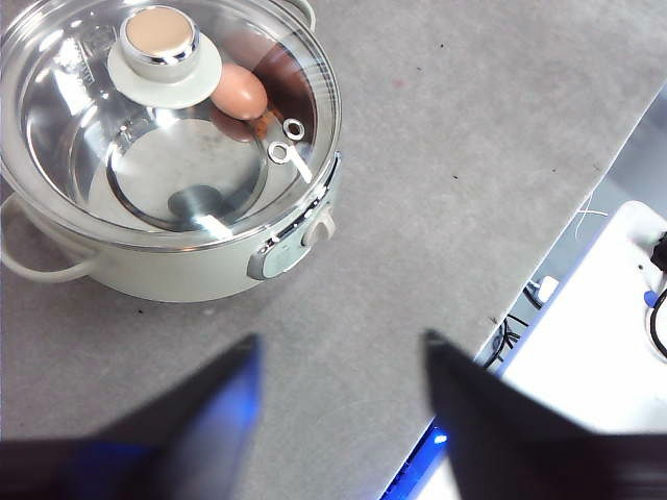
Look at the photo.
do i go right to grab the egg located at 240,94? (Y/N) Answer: N
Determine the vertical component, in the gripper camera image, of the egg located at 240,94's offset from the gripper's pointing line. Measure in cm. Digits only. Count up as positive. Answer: 5.5
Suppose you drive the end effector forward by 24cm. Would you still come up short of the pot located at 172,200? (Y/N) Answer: Y
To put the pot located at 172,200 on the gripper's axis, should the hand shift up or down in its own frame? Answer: down
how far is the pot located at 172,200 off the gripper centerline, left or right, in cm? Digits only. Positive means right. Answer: -15.3
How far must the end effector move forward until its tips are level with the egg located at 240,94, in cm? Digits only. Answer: 32.0
